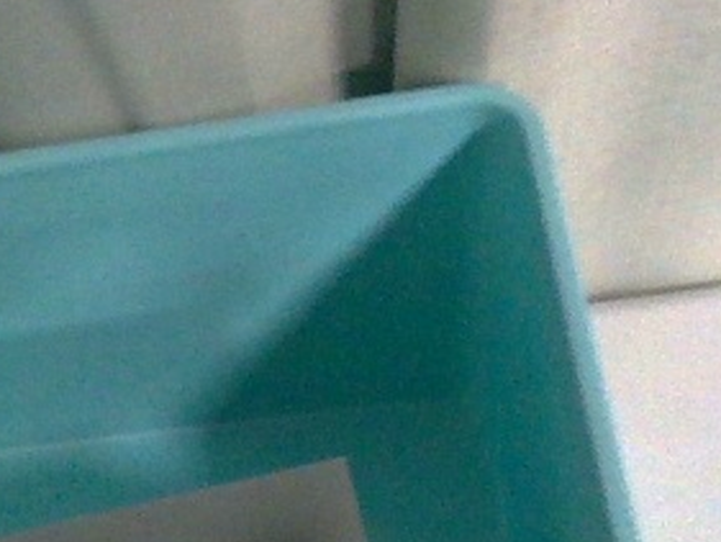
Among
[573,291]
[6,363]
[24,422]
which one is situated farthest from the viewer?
[24,422]

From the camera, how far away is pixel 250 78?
0.642 feet

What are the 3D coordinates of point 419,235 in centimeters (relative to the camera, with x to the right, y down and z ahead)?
(1.2, -0.7, 21.6)

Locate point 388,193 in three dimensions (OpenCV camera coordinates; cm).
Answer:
(0.5, -1.5, 20.5)

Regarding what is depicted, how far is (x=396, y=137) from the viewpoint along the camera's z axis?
0.636 feet

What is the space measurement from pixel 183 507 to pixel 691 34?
5.25 inches

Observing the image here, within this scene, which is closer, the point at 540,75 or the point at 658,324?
the point at 540,75

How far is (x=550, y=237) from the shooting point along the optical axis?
0.581 ft

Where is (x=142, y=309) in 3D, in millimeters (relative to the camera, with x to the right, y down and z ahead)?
(-49, 9, 227)

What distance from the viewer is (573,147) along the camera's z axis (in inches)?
8.96

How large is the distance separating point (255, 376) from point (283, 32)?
94mm

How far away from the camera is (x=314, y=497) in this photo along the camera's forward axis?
17.3 centimetres

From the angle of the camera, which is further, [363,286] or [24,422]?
[24,422]

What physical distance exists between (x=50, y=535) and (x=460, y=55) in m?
0.114

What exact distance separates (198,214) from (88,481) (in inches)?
3.85

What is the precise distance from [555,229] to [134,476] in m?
0.140

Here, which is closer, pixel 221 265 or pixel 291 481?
pixel 291 481

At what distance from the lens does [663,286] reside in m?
0.296

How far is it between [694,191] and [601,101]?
5.5cm

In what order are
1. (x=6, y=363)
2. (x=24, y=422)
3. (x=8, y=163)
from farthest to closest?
(x=24, y=422) → (x=6, y=363) → (x=8, y=163)

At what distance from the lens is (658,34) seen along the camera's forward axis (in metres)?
0.206

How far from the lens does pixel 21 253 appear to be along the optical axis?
0.209 m

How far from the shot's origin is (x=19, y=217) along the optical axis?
0.200 m
